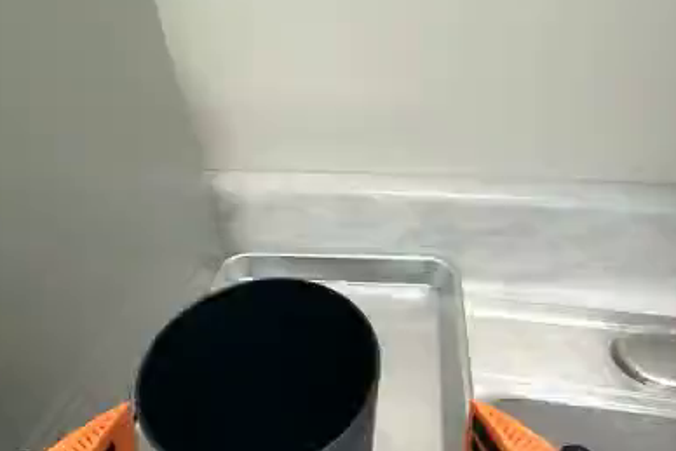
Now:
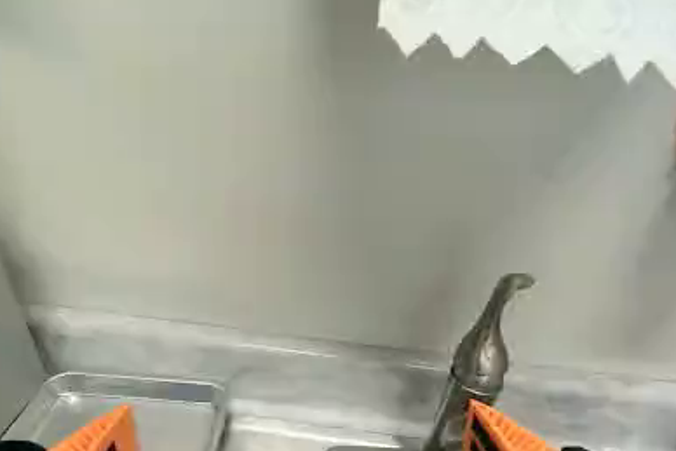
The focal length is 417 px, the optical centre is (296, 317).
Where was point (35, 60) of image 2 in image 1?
out of view
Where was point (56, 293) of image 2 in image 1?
[223, 154]
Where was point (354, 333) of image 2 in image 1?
[665, 164]
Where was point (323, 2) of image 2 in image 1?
out of view
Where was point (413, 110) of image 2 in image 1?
out of view
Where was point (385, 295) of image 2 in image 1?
out of view
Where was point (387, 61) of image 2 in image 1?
out of view
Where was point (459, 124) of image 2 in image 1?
out of view
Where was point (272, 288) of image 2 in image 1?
[543, 97]
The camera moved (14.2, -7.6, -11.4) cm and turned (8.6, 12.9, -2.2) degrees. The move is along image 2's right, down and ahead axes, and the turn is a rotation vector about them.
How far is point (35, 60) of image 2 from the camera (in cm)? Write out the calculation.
Same point in image 1: out of view, so can't triangulate
Depth by eye ≈ 36.8 cm
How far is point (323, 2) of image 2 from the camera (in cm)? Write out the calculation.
Same point in image 1: out of view, so can't triangulate
Depth by eye ≈ 32.3 cm
